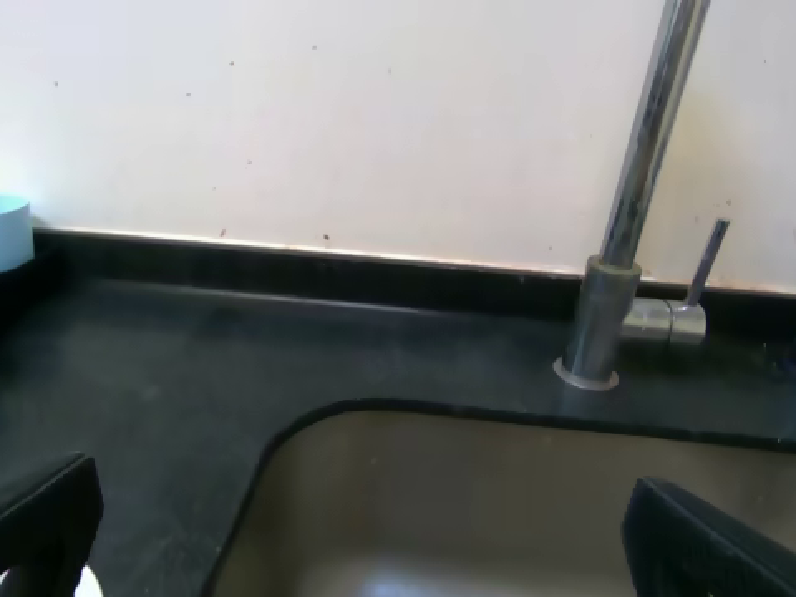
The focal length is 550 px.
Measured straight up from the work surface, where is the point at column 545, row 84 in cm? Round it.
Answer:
20 centimetres.
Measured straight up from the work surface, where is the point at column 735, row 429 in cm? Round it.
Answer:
0 centimetres.
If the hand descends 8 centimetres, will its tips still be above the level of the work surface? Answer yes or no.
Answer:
Yes.
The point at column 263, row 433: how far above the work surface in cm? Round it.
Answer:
0 centimetres.
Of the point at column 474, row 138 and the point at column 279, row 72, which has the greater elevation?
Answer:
The point at column 279, row 72.
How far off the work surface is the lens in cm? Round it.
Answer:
24 centimetres.
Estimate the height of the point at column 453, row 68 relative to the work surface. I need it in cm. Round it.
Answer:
20 centimetres.
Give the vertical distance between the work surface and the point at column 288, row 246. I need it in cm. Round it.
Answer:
5 centimetres.
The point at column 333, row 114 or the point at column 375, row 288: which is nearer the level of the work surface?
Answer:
The point at column 375, row 288.
